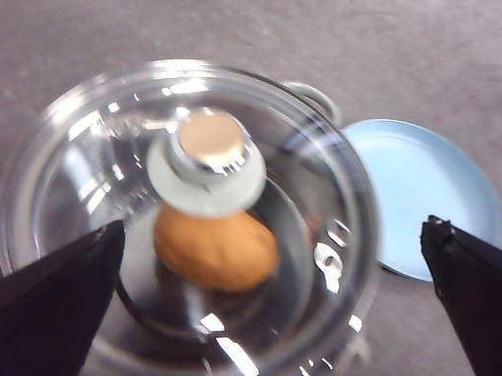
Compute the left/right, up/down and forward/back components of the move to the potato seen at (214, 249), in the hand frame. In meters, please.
left by 0.042; down by 0.107; forward by 0.149
